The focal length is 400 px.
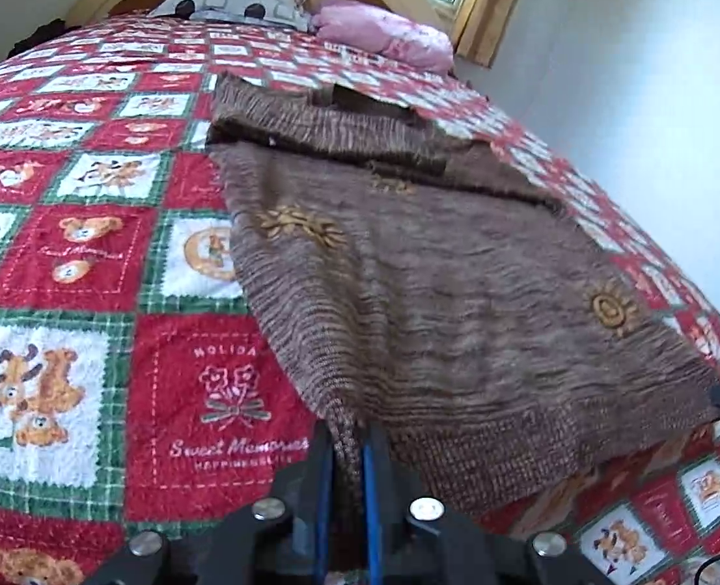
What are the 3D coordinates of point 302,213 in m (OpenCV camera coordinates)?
(-0.039, -0.054, 0.265)

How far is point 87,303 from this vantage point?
16.0 centimetres

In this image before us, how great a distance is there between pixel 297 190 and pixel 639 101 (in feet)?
6.665

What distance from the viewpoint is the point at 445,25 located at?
1680 millimetres

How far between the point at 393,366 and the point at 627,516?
26.6cm

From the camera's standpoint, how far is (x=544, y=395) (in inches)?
8.10

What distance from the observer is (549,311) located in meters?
0.275

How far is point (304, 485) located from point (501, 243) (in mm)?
299

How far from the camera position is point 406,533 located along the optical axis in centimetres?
7.0

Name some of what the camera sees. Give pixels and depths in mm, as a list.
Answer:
- quilt (34, 278): 158 mm
- brown sweater (424, 291): 243 mm

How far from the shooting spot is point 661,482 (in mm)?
269

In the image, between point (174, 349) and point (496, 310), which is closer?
point (174, 349)

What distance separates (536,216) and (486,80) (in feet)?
6.566

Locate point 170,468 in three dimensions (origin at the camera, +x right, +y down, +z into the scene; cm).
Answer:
(-6.9, 6.3, 12.3)

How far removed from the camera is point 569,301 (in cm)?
29.5

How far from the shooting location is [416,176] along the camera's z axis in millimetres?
380

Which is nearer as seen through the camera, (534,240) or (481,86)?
(534,240)

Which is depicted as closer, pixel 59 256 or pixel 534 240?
pixel 59 256
